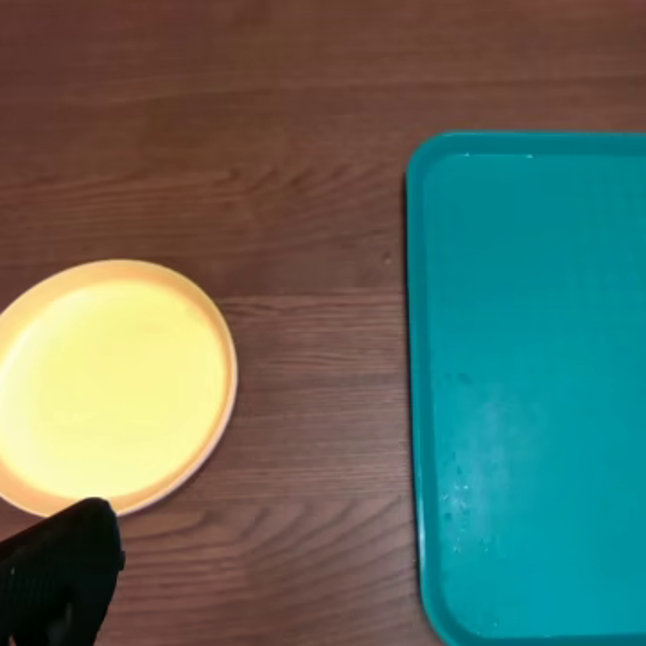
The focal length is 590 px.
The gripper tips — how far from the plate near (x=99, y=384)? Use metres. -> 0.390
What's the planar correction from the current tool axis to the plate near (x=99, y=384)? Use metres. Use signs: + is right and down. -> [-0.218, 0.151]
